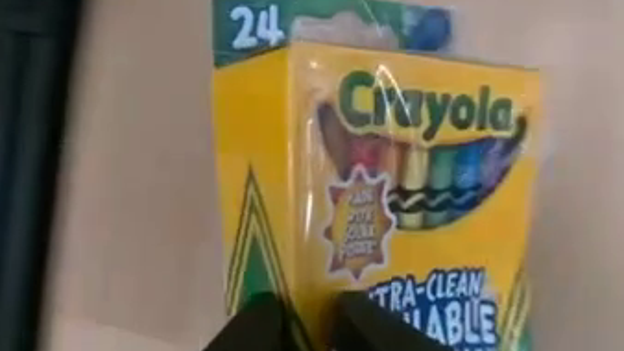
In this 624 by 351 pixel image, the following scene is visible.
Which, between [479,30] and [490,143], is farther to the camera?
[479,30]

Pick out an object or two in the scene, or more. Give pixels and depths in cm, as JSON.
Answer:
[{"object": "yellow-green crayon box", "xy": [408, 181], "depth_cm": 11.0}]

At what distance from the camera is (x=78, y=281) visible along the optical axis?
17.8 centimetres

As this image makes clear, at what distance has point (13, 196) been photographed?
0.174 metres

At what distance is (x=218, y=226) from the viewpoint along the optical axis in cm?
17.2

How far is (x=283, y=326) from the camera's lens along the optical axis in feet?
0.322

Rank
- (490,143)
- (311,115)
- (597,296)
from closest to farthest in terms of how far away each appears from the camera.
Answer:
(311,115) < (490,143) < (597,296)

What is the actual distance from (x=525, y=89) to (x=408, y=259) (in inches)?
1.73

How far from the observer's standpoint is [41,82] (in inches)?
6.82

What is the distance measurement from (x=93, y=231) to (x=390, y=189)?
107mm

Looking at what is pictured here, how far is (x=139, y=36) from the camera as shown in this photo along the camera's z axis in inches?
6.85

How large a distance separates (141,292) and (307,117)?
0.101 metres

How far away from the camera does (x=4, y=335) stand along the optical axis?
0.570 feet

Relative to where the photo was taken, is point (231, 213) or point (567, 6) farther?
point (567, 6)

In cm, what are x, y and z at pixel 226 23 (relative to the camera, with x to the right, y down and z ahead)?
(-1.6, -2.7, 10.9)

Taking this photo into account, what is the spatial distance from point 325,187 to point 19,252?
0.391 feet

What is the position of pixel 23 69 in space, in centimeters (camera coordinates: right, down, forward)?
(-8.6, -3.2, 17.4)

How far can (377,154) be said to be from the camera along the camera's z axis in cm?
10.6
